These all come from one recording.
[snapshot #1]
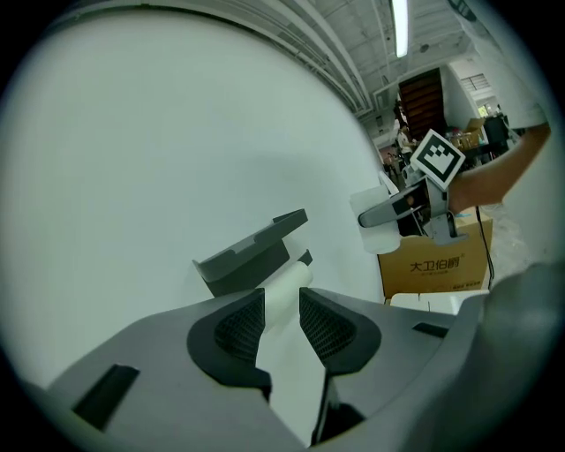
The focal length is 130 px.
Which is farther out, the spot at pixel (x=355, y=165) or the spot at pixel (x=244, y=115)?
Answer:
spot at pixel (x=355, y=165)
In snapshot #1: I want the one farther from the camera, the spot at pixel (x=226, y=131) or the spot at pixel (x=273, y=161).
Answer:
spot at pixel (x=273, y=161)
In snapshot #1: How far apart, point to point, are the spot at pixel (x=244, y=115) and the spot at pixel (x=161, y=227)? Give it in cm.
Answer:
33.9
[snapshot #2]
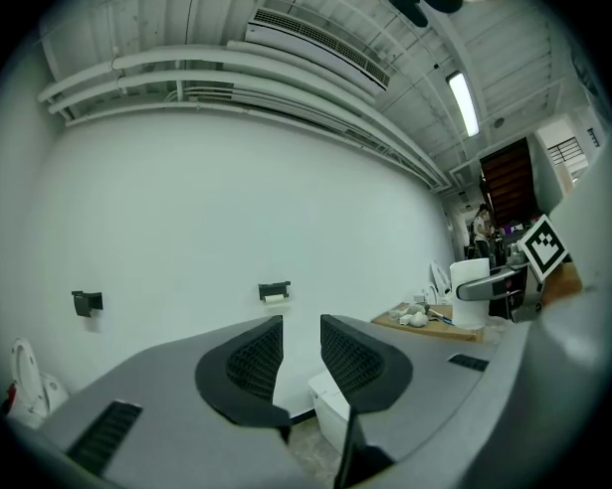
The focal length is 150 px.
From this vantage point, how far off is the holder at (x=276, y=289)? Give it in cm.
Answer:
90.8
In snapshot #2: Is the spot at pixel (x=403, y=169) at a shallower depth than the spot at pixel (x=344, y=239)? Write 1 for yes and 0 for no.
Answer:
0
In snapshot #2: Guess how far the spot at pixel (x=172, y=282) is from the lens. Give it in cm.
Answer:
66.3
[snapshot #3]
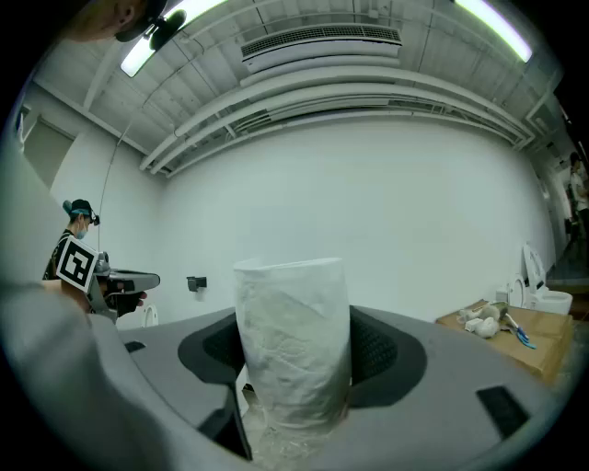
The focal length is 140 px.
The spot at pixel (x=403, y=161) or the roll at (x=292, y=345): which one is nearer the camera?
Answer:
roll at (x=292, y=345)
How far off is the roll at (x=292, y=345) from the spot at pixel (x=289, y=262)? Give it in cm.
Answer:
96.7
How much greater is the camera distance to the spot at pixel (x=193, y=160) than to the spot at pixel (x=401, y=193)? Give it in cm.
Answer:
57.8
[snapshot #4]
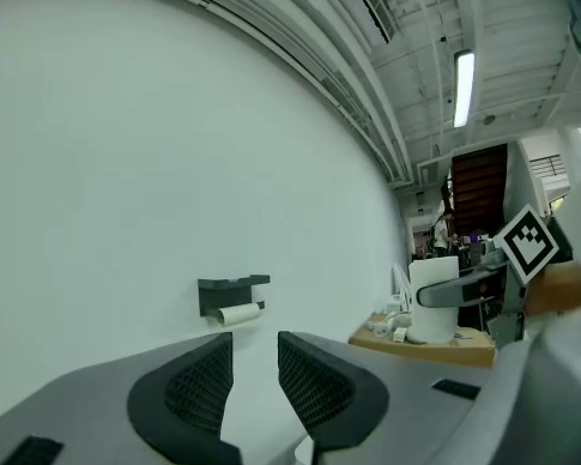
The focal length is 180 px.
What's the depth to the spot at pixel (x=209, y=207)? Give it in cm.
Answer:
48.5
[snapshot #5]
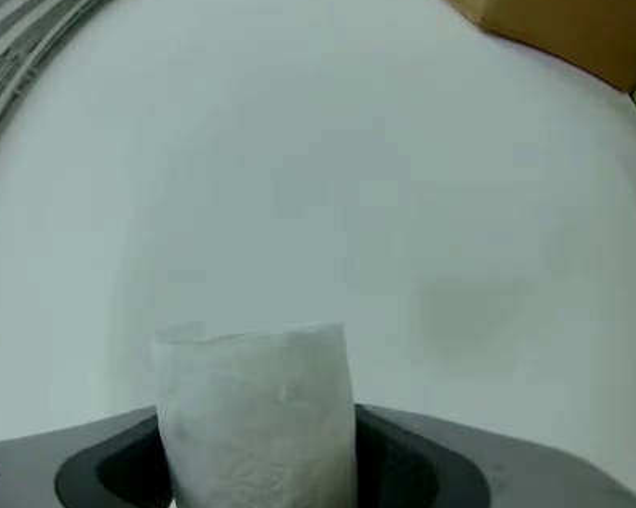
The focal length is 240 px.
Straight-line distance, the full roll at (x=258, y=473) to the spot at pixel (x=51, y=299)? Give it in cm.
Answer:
40.2
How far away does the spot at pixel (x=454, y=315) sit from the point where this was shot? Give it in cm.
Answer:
21.9
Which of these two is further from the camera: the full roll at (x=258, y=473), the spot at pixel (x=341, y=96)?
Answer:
spot at pixel (x=341, y=96)
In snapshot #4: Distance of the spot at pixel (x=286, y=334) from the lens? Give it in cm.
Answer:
10.2
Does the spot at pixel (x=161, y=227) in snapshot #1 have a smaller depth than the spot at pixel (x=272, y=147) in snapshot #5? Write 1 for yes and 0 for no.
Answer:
1
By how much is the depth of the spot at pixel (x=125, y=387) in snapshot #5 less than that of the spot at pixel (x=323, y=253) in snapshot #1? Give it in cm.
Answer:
21.2
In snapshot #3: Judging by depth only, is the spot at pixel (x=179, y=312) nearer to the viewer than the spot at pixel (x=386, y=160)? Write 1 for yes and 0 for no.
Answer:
0
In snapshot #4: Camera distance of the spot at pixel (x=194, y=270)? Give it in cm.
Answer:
42.0
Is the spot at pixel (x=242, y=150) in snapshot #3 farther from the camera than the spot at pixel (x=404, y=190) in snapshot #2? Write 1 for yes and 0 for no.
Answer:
0
